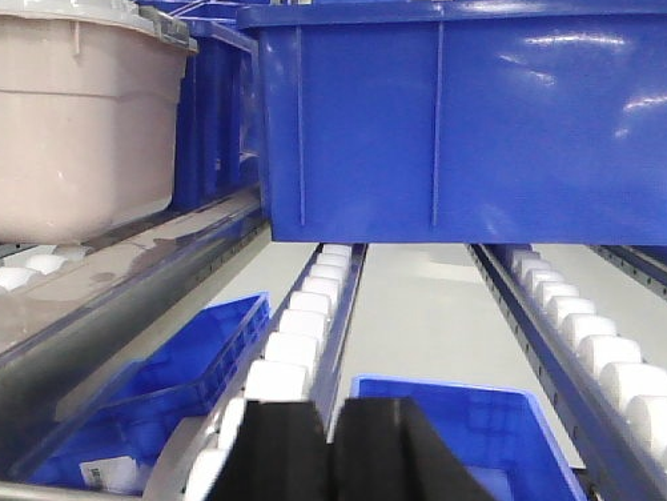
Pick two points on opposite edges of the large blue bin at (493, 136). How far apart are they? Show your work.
Actual size ≈ 16.5 cm
Endpoints: (493, 0), (493, 241)
Apparent size = 241 - 0 = 241 px
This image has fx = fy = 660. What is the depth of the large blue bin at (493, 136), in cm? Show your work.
Distance from the camera = focal length * actual size / apparent size = 660 * 16.5 / 241 = 45.2 cm
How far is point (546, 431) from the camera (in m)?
0.916
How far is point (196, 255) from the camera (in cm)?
36.8
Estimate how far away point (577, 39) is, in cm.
44.1
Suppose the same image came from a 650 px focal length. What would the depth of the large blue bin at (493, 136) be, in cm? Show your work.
Distance from the camera = focal length * actual size / apparent size = 650 * 16.5 / 241 = 44.5 cm
